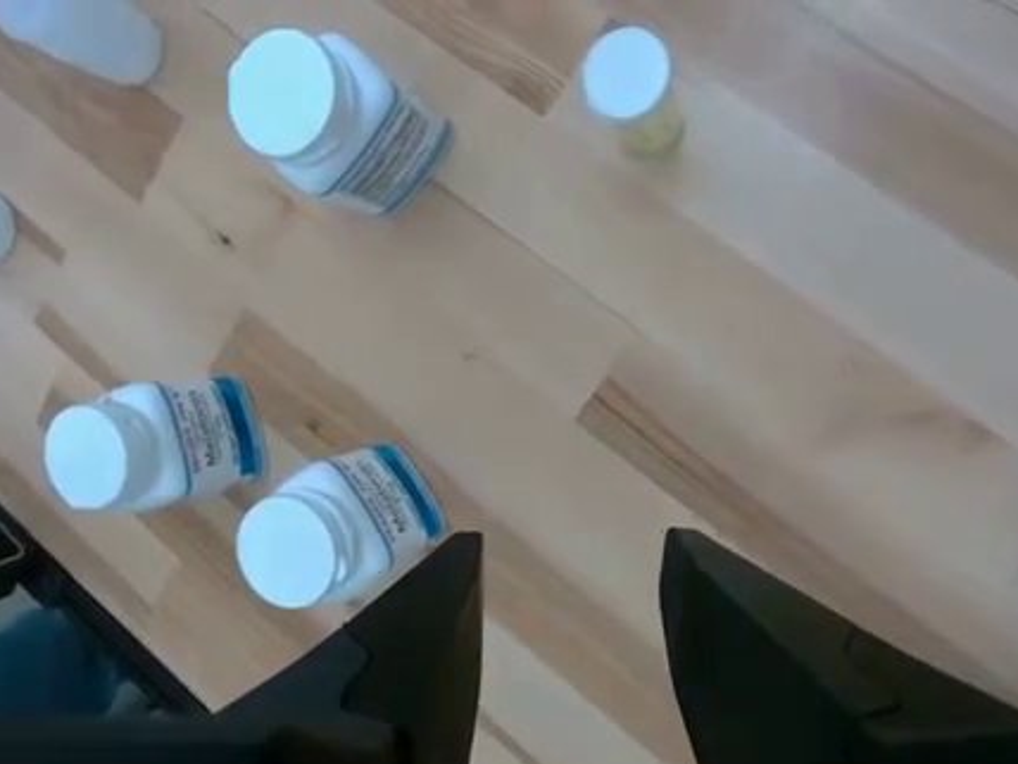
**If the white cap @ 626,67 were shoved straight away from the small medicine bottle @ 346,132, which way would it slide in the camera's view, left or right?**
Right.

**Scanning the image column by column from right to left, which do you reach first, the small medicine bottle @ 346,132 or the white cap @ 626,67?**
The white cap.

